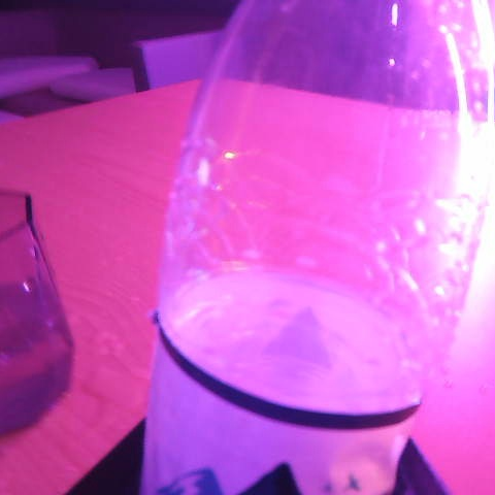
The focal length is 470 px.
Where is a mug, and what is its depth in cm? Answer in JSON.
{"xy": [13, 320], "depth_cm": 20.3}
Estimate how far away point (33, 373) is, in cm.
23.1
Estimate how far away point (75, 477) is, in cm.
20.9
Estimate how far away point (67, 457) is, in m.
0.217
